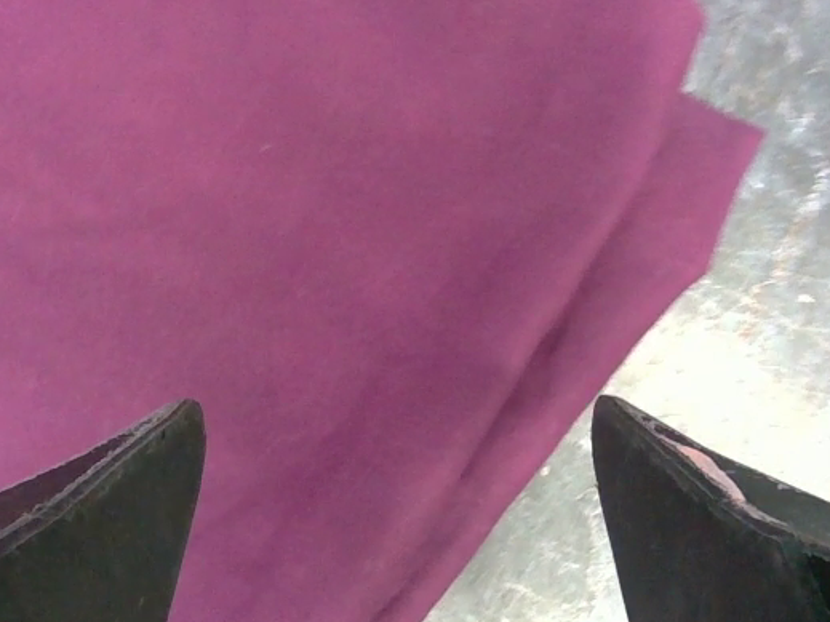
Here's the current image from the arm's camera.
How far forward along the gripper's axis does the purple cloth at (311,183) sit relative to the gripper's fingertips?
1. 8.6 centimetres
2. 4.5 centimetres
Answer:
1
Is the target, the purple cloth, left or right of where the fingers are?
1. right
2. left
Answer:
2
